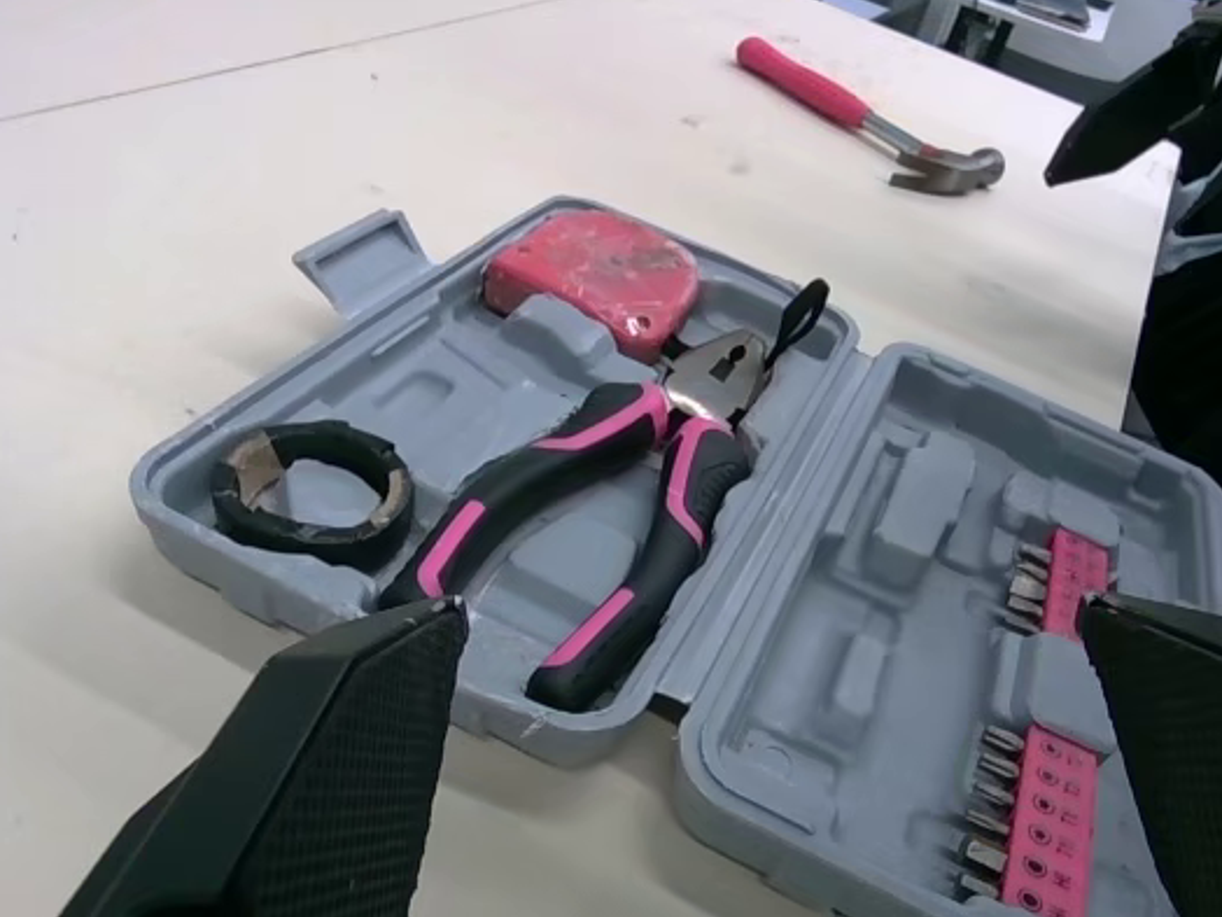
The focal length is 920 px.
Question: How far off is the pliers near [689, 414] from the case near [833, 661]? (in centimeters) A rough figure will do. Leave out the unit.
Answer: 8

